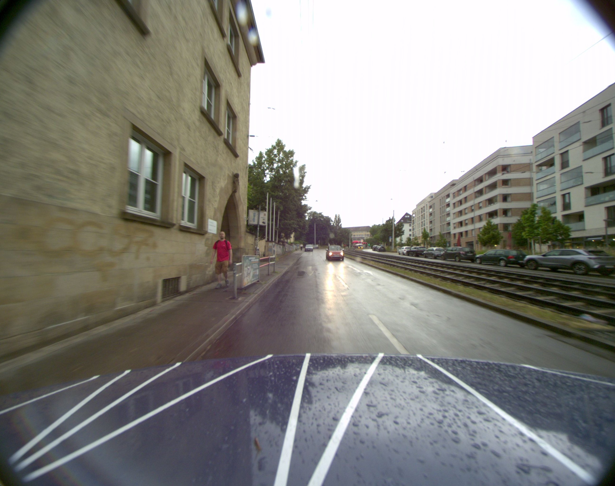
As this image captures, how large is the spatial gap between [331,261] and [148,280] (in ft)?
55.0

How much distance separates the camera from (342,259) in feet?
71.9

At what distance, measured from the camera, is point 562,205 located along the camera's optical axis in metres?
29.7

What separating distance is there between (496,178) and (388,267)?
151 ft

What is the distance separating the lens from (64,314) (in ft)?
10.1

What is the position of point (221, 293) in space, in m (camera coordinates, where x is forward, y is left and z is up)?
(6.72, 2.71, -1.49)

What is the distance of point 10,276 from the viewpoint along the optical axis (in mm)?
2518

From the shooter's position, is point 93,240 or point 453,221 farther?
point 453,221

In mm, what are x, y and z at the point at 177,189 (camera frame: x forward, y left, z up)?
(5591, 3386, 1443)

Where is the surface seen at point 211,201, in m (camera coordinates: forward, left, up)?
(7.53, 3.39, 1.52)

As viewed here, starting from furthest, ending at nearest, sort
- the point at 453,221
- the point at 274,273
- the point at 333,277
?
the point at 453,221, the point at 274,273, the point at 333,277

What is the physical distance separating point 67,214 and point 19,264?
85 centimetres

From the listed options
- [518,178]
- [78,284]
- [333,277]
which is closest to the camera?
[78,284]

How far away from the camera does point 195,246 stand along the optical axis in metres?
6.46

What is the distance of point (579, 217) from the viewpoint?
1149 inches

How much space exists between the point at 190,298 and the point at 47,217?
3690 mm

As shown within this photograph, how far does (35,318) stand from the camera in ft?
9.03

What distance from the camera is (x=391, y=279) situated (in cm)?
999

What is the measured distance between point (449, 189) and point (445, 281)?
225 ft

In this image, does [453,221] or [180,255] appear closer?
[180,255]

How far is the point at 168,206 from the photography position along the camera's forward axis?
524 cm

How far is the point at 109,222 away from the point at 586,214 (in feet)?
144

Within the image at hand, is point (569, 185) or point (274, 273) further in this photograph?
point (569, 185)
